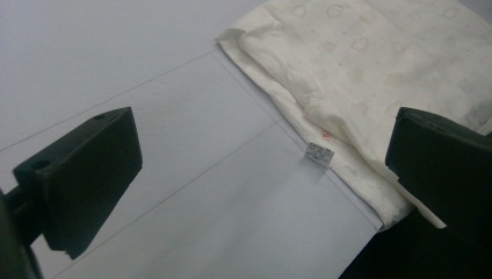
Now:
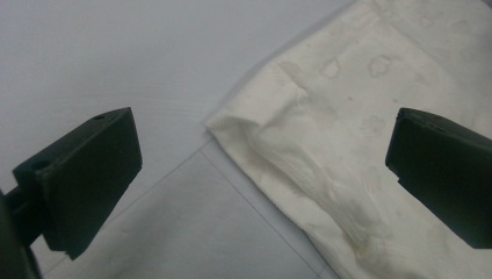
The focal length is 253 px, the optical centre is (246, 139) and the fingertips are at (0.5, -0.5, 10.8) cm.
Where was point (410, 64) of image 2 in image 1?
[356, 10]
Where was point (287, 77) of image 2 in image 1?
[268, 13]
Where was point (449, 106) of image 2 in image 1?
[383, 37]
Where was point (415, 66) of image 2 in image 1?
[360, 12]
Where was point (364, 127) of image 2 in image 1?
[320, 47]
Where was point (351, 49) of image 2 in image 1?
[315, 0]
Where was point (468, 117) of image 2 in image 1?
[399, 46]
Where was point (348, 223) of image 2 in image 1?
[299, 94]
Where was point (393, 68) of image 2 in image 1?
[344, 12]
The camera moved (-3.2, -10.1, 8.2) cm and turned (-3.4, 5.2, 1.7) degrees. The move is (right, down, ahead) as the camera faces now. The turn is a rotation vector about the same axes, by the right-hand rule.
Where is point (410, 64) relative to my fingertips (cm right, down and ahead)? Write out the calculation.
Same point in image 1: (356, 10)
Lens distortion: small
Without the rotation = (356, 10) rotated by (3.4, -5.2, -1.7) degrees = (329, -8)
Parallax in x = 329 - 410 = -81 px
Pixels from centre = 329 - 246 = 83 px
Depth = (focal length · move right - pixels from centre · move ahead) / parallax = (253 · (-3.2) - 83 · 8.2) / (-81) = (-809.6 - 680.6) / (-81) = -1490.2 / (-81) = 18.4 cm
Right of the camera ≈ 12.1 cm
Down from the camera ≈ -5.5 cm
From the fingertips = (right, down, depth) - fingertips = (12.1, -5.5, 18.4) - (0.5, -0.5, 10.8) = (11.6, -5.0, 7.6) cm
Between the fingers? no
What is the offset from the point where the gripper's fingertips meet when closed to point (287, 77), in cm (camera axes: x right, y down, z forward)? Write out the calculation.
Same point in image 1: (268, 13)
Lens distortion: small
Without the rotation = (268, 13) rotated by (3.4, -5.2, -1.7) degrees = (241, -6)
Parallax in y = -6 - 77 = -83 px
Pixels from centre = -6 - 139 = -145 px
Depth = (focal length · move down - pixels from centre · move ahead) / parallax = (253 · (-10.1) - (-145) · 8.2) / (-83) = (-2555.3 - (-1189)) / (-83) = -1366.3 / (-83) = 16.5 cm
Right of the camera = (x - centre x) · depth / focal length = (287 - 246) · 16.5 / 253 = 2.7 cm
Down from the camera = (y - centre y) · depth / focal length = (77 - 139) · 16.5 / 253 = -4.0 cm
From the fingertips = (right, down, depth) - fingertips = (2.7, -4.0, 16.5) - (0.5, -0.5, 10.8) = (2.2, -3.5, 5.7) cm
Between the fingers? no
